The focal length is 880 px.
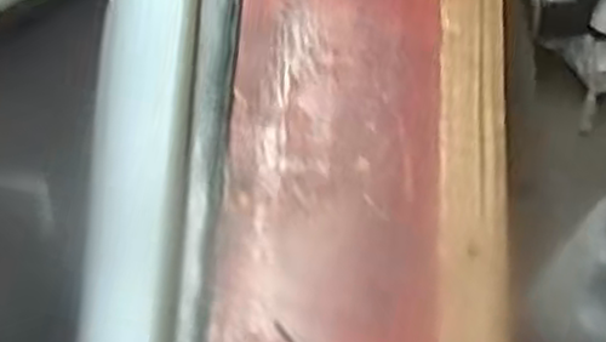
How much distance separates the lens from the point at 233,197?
44.8 centimetres

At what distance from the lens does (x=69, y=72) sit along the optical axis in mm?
424

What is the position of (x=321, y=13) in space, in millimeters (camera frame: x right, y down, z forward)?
(10, -88, 495)

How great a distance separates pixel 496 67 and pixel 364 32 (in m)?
0.078

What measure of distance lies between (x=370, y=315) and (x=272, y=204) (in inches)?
2.93

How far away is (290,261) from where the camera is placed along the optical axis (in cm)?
43.8

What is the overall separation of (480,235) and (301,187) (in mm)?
94

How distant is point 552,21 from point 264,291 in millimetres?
1024

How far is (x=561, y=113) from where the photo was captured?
1327 millimetres

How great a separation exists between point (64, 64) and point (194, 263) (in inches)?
4.52

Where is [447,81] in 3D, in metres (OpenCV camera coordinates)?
(0.075, -0.046, 0.456)

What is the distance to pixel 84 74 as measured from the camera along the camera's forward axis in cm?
42.6

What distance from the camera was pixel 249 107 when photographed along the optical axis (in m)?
0.468

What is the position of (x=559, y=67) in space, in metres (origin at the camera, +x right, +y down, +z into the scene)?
(0.387, -0.156, 1.340)

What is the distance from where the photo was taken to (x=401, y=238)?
442mm

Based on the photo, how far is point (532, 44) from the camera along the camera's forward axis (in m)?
1.326

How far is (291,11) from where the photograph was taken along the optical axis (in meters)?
0.496

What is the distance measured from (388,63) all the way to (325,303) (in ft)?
0.457
